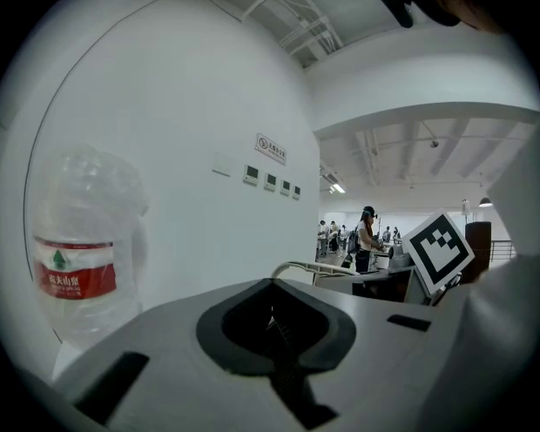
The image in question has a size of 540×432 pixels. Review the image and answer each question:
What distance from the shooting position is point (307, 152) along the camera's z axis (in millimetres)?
1064

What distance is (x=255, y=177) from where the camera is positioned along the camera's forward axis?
667mm

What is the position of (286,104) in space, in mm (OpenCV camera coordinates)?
(130, -897, 871)

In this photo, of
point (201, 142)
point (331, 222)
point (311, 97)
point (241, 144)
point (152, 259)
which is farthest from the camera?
point (331, 222)

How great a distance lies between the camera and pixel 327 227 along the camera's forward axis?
4914mm

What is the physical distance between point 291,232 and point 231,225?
1.487 feet

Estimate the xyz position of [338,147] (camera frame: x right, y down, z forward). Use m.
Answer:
(1.987, -1.988, 3.321)

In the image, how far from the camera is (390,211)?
417.7cm

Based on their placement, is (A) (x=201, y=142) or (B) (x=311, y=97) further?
(B) (x=311, y=97)

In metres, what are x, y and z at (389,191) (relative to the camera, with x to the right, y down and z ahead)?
(4.854, -0.999, 4.211)

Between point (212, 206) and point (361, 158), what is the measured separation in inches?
185.28

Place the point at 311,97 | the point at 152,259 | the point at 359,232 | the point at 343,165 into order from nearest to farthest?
the point at 152,259
the point at 311,97
the point at 359,232
the point at 343,165

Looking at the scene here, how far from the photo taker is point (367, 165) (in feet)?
12.25

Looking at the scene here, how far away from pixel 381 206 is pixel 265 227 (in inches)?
231.52

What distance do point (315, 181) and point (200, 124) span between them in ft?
3.32

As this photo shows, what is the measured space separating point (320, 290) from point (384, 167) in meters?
5.59

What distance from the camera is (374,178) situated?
425.9cm

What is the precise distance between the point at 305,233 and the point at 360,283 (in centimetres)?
91.6

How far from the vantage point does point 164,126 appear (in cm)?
35.1

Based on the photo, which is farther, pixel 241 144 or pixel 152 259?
pixel 241 144

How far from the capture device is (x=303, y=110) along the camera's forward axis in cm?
106.8

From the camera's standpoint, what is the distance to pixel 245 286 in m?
0.09

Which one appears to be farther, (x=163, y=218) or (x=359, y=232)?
(x=359, y=232)
